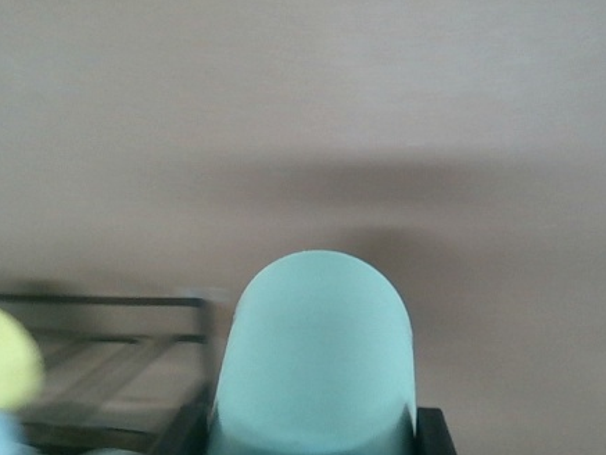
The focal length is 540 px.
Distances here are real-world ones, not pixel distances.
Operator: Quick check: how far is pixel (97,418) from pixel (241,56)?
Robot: ~29.0 cm
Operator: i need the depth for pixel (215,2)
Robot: ~33.9 cm
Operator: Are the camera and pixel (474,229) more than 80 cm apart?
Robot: No
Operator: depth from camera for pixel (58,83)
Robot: ~37.2 cm
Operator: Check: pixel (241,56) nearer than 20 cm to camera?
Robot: No
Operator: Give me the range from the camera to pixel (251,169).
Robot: ~35.7 cm
